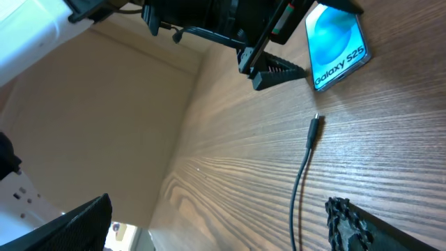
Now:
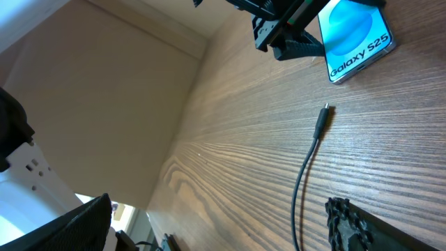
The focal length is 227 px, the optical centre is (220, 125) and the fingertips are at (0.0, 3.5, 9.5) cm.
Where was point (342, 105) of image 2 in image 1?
[331, 115]
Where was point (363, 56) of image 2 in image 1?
[343, 66]
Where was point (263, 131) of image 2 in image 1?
[258, 143]
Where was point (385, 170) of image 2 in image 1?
[375, 176]
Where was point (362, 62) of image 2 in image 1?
[341, 72]
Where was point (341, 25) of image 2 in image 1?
[325, 35]
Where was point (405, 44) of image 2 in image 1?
[383, 54]
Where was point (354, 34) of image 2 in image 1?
[336, 44]
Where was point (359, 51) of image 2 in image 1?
[340, 62]
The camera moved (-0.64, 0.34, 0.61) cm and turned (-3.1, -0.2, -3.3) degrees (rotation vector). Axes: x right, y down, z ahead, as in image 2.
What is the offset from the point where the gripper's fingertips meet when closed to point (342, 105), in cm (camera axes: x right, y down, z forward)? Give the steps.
In image 1: (331, 115)
Lens distortion: small
With the camera's turn undone = (331, 115) rotated by (3.1, 0.2, 3.3) degrees = (333, 109)
Disparity in x = 333 - 342 = -9 px, too small to triangulate
Estimated depth: about 23.5 cm
Right of the camera = (x - centre x) * depth / focal length = (342 - 220) * 23.5 / 227 = 12.6 cm
Down from the camera = (y - centre y) * depth / focal length = (105 - 125) * 23.5 / 227 = -2.1 cm
Offset = (right, down, depth) - fingertips = (12.6, -2.1, 23.5) - (0.0, 3.5, 9.5) = (12.6, -5.6, 14.0) cm
Would closing now pinch that exact spot? no
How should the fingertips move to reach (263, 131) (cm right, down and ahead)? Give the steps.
In image 1: (258, 143)
Lens distortion: small
With the camera's turn undone = (258, 143) rotated by (3.1, 0.2, 3.3) degrees = (258, 133)
Disparity in x = 258 - 263 = -5 px, too small to triangulate
Estimated depth: about 35.1 cm
Right of the camera = (x - centre x) * depth / focal length = (263 - 220) * 35.1 / 227 = 6.6 cm
Down from the camera = (y - centre y) * depth / focal length = (131 - 125) * 35.1 / 227 = 0.9 cm
Offset = (right, down, depth) - fingertips = (6.6, 0.9, 35.1) - (0.0, 3.5, 9.5) = (6.6, -2.6, 25.6) cm
Would closing now pinch that exact spot? no
